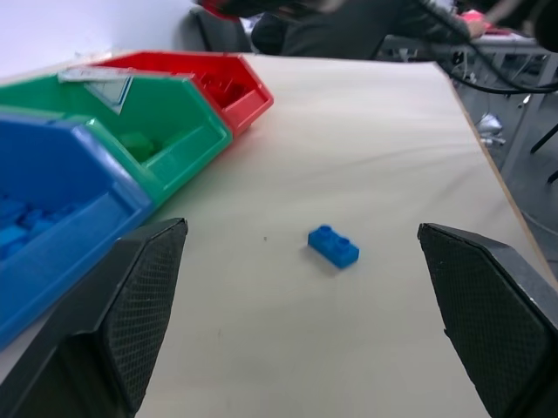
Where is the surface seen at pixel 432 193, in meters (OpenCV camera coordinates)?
(0.120, -0.013, 0.269)

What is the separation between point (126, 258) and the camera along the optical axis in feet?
0.227

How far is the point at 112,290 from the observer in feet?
0.202

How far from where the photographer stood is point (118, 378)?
0.198 ft

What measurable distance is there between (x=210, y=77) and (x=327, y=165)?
0.187m

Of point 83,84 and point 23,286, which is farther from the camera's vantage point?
point 83,84

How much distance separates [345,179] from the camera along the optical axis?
288 mm

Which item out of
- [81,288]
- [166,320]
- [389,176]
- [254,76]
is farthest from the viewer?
[254,76]

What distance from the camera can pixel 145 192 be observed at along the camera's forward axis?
203mm

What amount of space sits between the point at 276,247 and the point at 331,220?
0.047 m

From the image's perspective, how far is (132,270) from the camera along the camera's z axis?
67 millimetres

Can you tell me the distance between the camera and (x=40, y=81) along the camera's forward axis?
0.966 feet

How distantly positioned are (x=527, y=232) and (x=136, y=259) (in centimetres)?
25.5

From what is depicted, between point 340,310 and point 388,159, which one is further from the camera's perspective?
point 388,159

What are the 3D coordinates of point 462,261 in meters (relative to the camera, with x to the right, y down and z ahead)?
(0.043, 0.012, 0.080)

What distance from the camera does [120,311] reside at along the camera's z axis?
0.061m

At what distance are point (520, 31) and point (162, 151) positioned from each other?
0.283 meters

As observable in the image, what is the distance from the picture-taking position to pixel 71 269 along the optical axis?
15.8 centimetres

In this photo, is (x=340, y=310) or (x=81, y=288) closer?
(x=81, y=288)

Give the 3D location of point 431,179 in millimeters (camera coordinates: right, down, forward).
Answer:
(128, -26, 287)

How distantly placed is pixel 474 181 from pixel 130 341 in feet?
0.978

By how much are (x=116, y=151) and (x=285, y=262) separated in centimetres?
11.8

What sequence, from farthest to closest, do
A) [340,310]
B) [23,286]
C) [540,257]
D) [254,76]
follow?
[254,76]
[540,257]
[340,310]
[23,286]
